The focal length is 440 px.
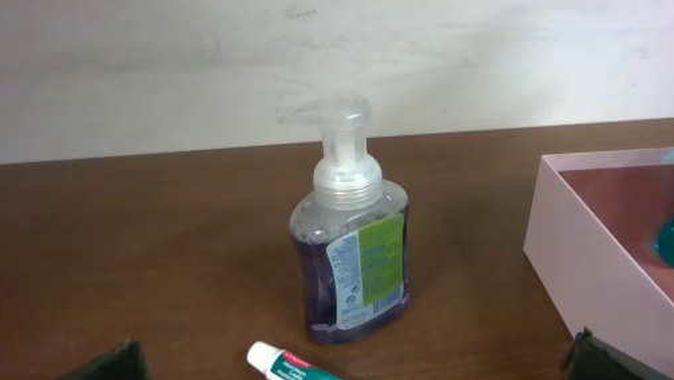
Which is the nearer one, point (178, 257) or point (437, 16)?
point (178, 257)

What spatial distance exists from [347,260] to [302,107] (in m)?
0.374

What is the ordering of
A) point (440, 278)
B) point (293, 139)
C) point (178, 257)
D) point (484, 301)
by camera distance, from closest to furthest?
point (484, 301)
point (440, 278)
point (178, 257)
point (293, 139)

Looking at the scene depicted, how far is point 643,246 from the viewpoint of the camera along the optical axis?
1.173 feet

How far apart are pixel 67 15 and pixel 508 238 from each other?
564 mm

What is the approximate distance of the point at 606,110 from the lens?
600 mm

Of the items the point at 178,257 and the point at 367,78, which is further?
the point at 367,78

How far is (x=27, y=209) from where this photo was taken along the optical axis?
20.30 inches

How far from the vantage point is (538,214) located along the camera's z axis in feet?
1.115

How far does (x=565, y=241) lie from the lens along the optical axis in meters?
0.292

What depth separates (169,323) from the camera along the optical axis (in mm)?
337

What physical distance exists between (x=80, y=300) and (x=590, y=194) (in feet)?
1.404

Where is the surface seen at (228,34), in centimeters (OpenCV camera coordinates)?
(-13.4, -19.3, 55.3)

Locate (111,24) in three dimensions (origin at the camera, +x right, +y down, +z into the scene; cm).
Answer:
(-27.2, -20.0, 54.8)

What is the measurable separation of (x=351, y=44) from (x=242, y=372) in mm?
416

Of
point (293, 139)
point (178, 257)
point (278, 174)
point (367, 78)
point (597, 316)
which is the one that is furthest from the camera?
point (293, 139)

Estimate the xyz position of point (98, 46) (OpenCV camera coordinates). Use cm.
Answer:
(-29.5, -17.8, 56.0)

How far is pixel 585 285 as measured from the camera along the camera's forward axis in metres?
0.267

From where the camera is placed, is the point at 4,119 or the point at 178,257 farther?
the point at 4,119

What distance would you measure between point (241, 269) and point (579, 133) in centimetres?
48.4

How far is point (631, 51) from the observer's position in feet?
1.839

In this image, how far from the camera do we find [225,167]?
56.8cm

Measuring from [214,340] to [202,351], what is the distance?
0.011 meters
